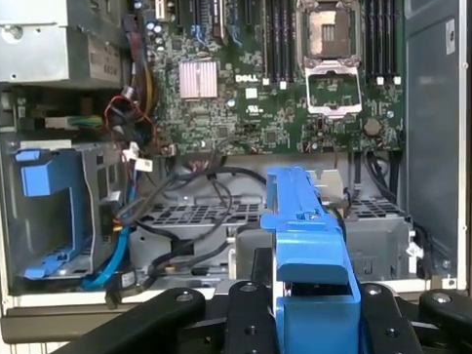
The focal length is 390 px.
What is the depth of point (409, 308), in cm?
11.6
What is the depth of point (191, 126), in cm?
48.1
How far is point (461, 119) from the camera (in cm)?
33.5
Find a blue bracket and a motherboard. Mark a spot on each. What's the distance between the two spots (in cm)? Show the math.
Blue bracket: pixel (318, 330), depth ≈ 10.1 cm
Motherboard: pixel (268, 9), depth ≈ 46.6 cm
Gap in the image plane ≈ 21.3 cm
Depth gap = 46.6 − 10.1 = 36.5 cm
Distance = √(gap in the image plane² + depth gap²) = √(21.3² + 36.5²) = 42.3 cm
